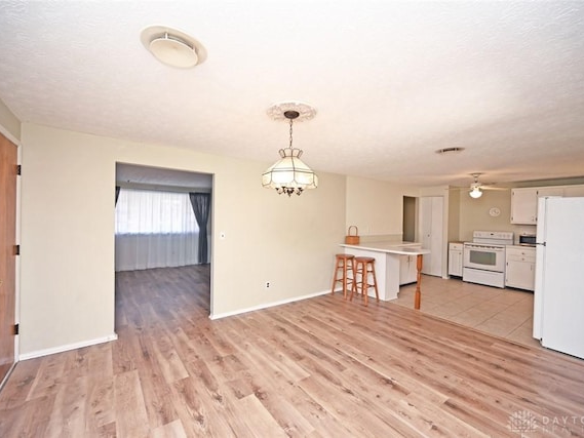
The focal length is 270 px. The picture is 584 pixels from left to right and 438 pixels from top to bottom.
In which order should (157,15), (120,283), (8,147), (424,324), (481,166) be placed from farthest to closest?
(120,283) → (481,166) → (424,324) → (8,147) → (157,15)

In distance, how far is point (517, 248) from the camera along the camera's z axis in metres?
5.56

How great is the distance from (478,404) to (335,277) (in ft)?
10.1

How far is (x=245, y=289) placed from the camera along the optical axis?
4.18 m

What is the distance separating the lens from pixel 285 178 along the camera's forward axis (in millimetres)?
2088

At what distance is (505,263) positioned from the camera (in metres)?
5.66

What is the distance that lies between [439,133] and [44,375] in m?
4.47

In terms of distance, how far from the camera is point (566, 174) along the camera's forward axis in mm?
4970

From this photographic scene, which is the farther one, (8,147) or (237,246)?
(237,246)

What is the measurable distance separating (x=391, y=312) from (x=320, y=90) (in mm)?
3555

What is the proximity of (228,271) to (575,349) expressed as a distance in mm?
4195

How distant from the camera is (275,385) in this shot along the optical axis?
2.33m

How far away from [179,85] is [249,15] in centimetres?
89

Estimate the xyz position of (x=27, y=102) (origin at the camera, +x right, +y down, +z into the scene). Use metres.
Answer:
(-2.16, -0.95, 2.18)

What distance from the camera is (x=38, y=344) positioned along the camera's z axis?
2.77 m

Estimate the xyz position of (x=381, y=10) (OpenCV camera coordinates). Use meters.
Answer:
(0.39, -0.90, 1.15)

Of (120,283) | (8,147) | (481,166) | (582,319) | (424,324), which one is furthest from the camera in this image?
(120,283)

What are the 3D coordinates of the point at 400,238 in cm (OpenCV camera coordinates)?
(278, 50, 678)

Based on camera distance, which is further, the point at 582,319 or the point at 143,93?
the point at 582,319

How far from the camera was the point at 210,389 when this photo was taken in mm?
2271

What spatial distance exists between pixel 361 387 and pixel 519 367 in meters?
1.66

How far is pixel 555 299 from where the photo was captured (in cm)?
299
